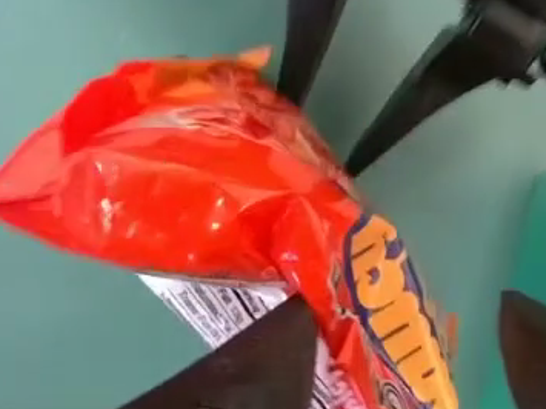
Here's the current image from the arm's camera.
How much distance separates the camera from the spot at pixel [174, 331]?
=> 6.9 inches
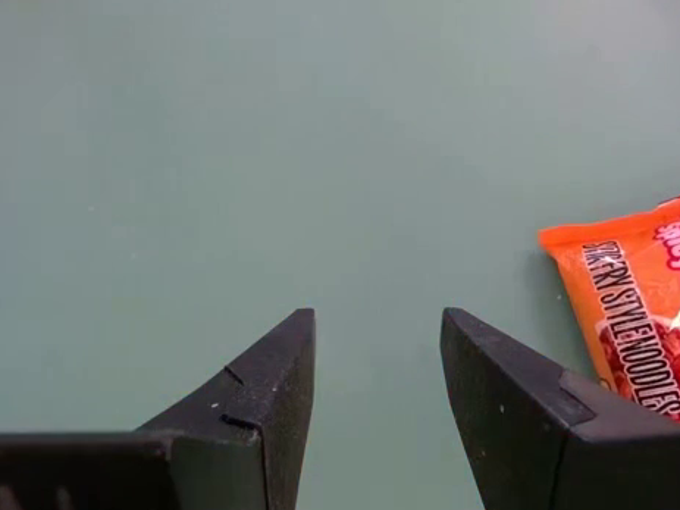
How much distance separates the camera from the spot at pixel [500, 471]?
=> 3.1 inches
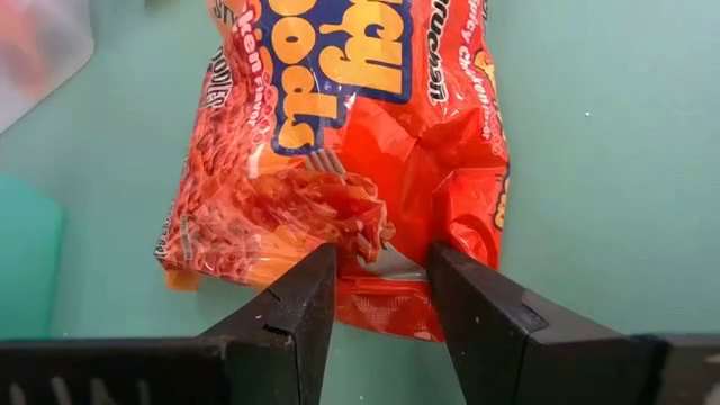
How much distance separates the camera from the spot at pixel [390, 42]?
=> 4.4 inches
